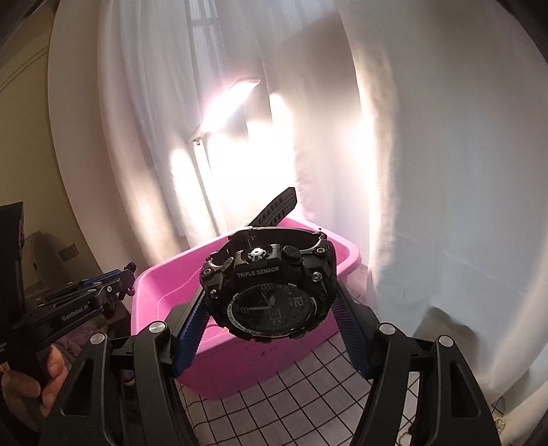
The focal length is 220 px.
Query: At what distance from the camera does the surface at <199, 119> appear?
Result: From the lens, the surface at <199, 119> is about 0.543 metres away.
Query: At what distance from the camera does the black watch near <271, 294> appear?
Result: From the lens, the black watch near <271, 294> is about 0.094 metres away.
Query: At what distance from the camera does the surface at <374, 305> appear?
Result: From the lens, the surface at <374, 305> is about 0.304 metres away.
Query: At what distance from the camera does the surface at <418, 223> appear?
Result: From the lens, the surface at <418, 223> is about 0.208 metres away.
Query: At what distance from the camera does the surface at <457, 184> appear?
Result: From the lens, the surface at <457, 184> is about 0.196 metres away.
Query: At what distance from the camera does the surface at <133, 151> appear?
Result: From the lens, the surface at <133, 151> is about 0.504 metres away.
